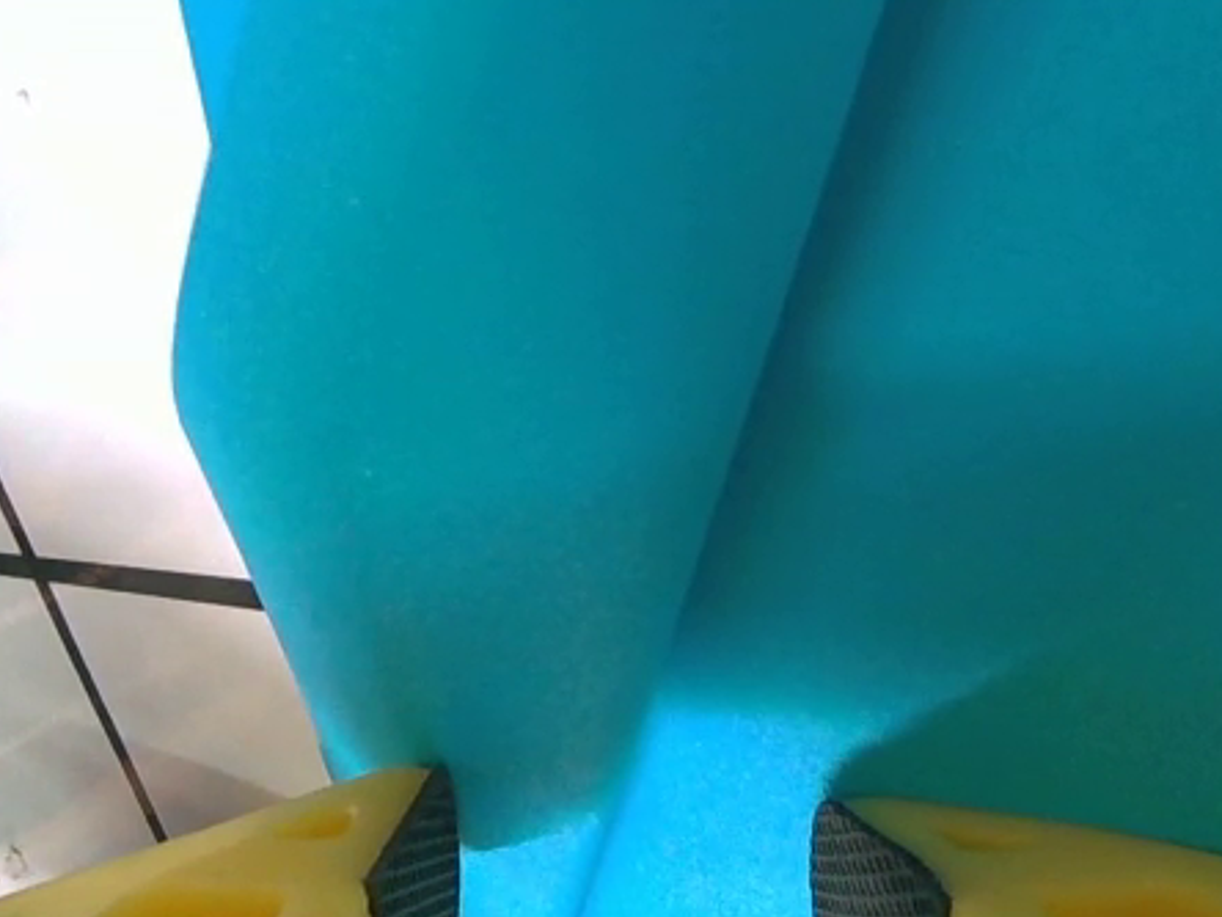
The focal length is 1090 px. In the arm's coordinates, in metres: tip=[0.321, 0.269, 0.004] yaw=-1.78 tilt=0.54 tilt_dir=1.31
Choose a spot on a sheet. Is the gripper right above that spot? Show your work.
Sheet: at (722, 240)
Spot straight below the gripper: (688, 786)
Offset right in the picture ≈ 0.004 m
Offset up in the picture ≈ 0.051 m
Picture right, in the arm's axes = (cos(yaw), sin(yaw)) = (cos(-1.78), sin(-1.78)) = (-0.208, -0.978)
Picture up, in the arm's axes = (-sin(yaw), cos(yaw)) = (0.978, -0.208)
Move = offset right × picture right + offset up × picture up = 0.004 × (-0.208, -0.978) + 0.051 × (0.978, -0.208) = (0.049, -0.015) m
Target = tip + move = (0.321, 0.269) + (0.049, -0.015) = (0.370, 0.254) m
Distance to move = √(0.049² + (-0.015)²) = 0.051 m
Lined up (within 0.02 m)? 0.051 ≥ 0.02, so no
